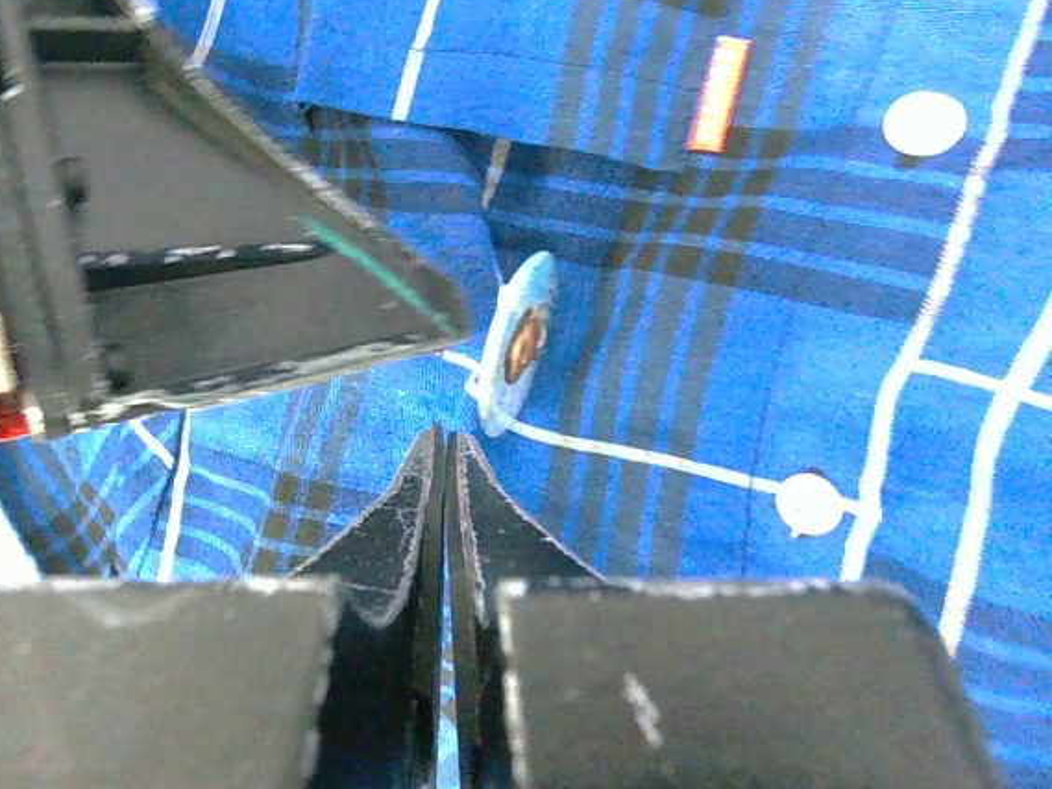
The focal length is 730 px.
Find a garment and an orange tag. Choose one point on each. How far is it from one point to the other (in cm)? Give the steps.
Garment: at (812, 298), depth ~ 15.2 cm
Orange tag: at (725, 72), depth ~ 16.5 cm
Offset in the image plane ~ 5.4 cm
Depth offset = 16.5 - 15.2 = 1.3 cm
Distance = sqrt(offset in the image plane**2 + depth offset**2) = sqrt(5.4**2 + 1.3**2) = 5.6 cm
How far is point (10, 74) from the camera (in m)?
0.104
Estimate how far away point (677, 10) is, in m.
0.162
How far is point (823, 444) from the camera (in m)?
0.157
